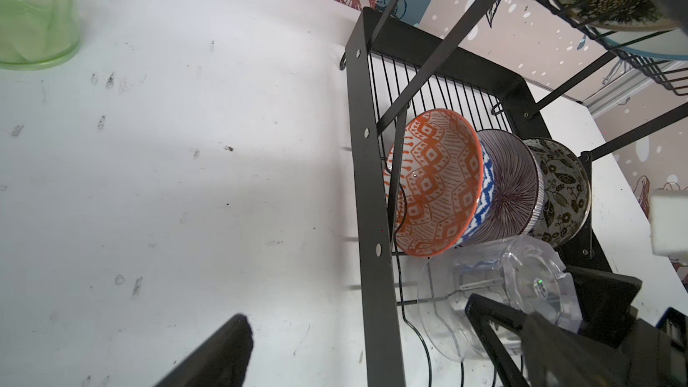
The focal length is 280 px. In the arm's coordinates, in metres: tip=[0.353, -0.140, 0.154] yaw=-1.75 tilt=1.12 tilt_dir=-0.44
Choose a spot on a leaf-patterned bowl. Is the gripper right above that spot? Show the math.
Leaf-patterned bowl: pixel (568, 194)
Spot straight below the gripper: (287, 349)
Error right in the picture ≈ 0.259 m
Error up in the picture ≈ 0.135 m
Picture right, in the arm's axes = (cos(yaw), sin(yaw)) = (cos(-1.75), sin(-1.75)) = (-0.178, -0.984)
Picture up, in the arm's axes = (-sin(yaw), cos(yaw)) = (0.984, -0.178)
Move = error right * picture right + error up * picture up = 0.259 * (-0.178, -0.984) + 0.135 * (0.984, -0.178) = (0.087, -0.279) m
New position = tip + move = (0.353, -0.140) + (0.087, -0.279) = (0.440, -0.419) m
Length of the move = sqrt(0.087^2 + (-0.279)^2) = 0.292 m
Lined up (within 0.02 m)? 0.292 >= 0.02, so no
